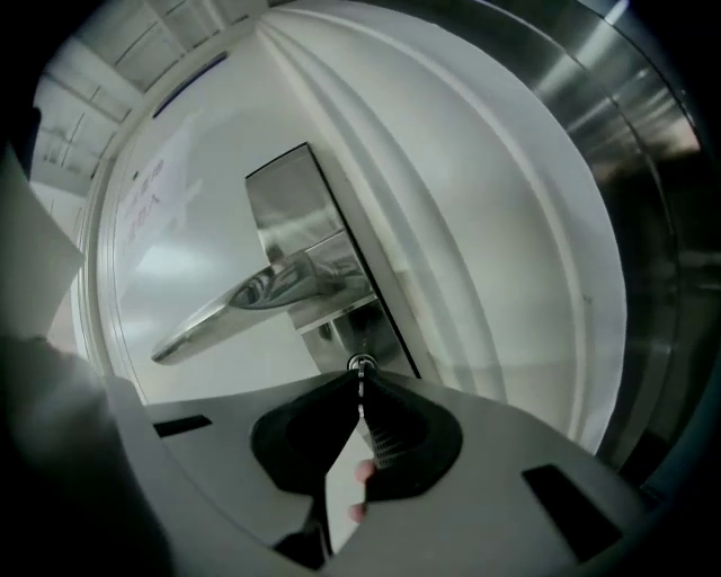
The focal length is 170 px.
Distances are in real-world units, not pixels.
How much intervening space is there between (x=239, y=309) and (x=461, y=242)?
0.401ft

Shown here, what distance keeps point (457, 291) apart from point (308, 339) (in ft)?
0.36

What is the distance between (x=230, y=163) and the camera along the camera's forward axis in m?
0.13

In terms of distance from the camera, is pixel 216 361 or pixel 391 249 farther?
pixel 216 361

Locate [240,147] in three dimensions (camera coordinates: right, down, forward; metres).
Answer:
(-0.134, -0.156, 0.132)

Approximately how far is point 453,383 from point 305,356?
0.12 meters

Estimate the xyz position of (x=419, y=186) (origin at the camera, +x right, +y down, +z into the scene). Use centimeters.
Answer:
(3.6, -6.3, 9.4)

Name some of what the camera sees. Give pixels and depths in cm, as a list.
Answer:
- steel plate (296, 214): 12.4 cm
- lever door handle (252, 299): 6.7 cm
- round lock cylinder (362, 362): 11.8 cm

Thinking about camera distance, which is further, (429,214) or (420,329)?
(420,329)

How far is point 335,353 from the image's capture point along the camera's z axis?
12.2cm

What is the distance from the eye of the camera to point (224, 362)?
13.7 centimetres

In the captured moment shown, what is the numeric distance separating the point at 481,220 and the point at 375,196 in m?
0.07

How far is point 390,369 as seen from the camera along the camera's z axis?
0.388 feet

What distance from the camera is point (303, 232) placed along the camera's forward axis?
0.12m

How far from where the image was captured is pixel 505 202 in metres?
0.08

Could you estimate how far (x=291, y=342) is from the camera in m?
0.13

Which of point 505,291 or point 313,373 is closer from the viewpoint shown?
point 505,291

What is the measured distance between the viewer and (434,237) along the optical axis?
0.312 feet
